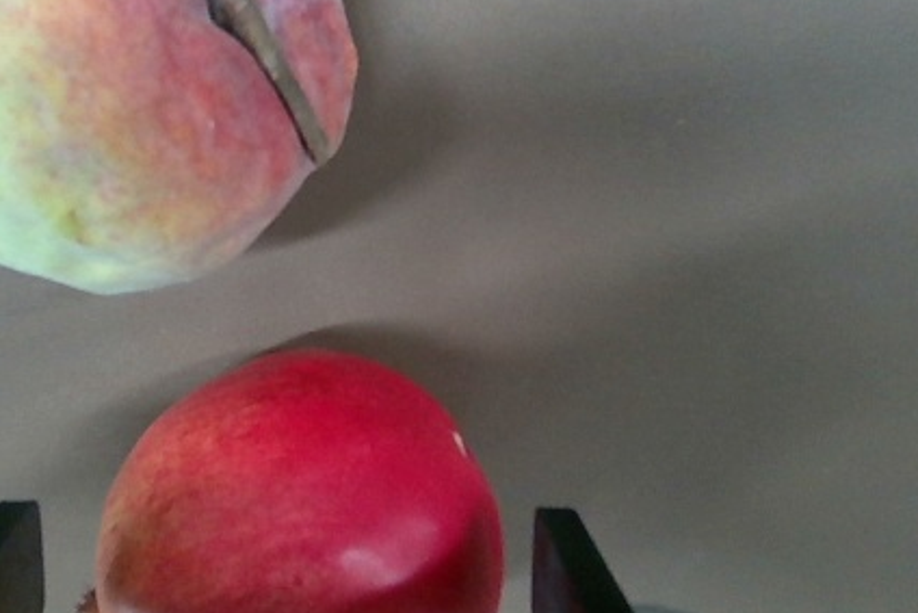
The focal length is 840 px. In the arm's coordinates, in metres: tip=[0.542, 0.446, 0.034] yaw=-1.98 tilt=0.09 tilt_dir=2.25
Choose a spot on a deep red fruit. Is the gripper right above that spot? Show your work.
Deep red fruit: at (297, 581)
Spot straight below the gripper: (294, 527)
Gap right in the picture: about 0.004 m
Gap up in the picture: about 0.007 m (measured parallel to the ground, though from here the point appears below the landing spot)
Picture right, in the arm's axes = (cos(yaw), sin(yaw)) = (cos(-1.98), sin(-1.98)) = (-0.398, -0.917)
Picture up, in the arm's axes = (-sin(yaw), cos(yaw)) = (0.917, -0.398)
Move = gap right * picture right + gap up * picture up = 0.004 * (-0.398, -0.917) + 0.007 * (0.917, -0.398) = (0.005, -0.006) m
New position = tip + move = (0.542, 0.446) + (0.005, -0.006) = (0.547, 0.440) m
Distance to move = sqrt(0.005^2 + (-0.006)^2) = 0.008 m
Lined up (within 0.02 m)? 0.008 < 0.02, so yes
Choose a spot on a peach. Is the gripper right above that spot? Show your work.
Peach: at (76, 111)
Spot straight below the gripper: (294, 527)
Gap right in the picture: about -0.023 m
Gap up in the picture: about 0.084 m
Picture right, in the arm's axes = (cos(yaw), sin(yaw)) = (cos(-1.98), sin(-1.98)) = (-0.398, -0.917)
Picture up, in the arm's axes = (-sin(yaw), cos(yaw)) = (0.917, -0.398)
Move = gap right * picture right + gap up * picture up = -0.023 * (-0.398, -0.917) + 0.084 * (0.917, -0.398) = (0.086, -0.012) m
New position = tip + move = (0.542, 0.446) + (0.086, -0.012) = (0.628, 0.434) m
Distance to move = sqrt(0.086^2 + (-0.012)^2) = 0.087 m
Lined up (within 0.02 m)? 0.087 >= 0.02, so no
